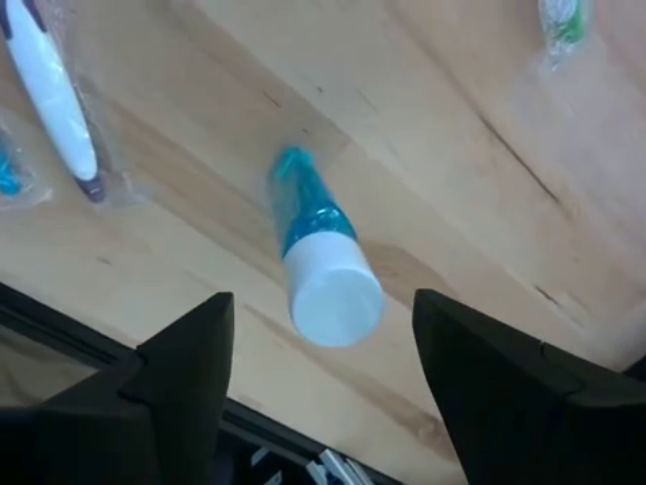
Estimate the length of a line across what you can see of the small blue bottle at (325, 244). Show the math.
Physical size ≈ 2.1 cm
Opposite edges: (281, 253), (357, 239)
Size in the image = √((357 − 281)² + (253 − 239)²) = 77 px
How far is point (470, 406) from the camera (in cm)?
8.2
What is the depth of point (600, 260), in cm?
23.2
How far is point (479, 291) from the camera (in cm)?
23.1
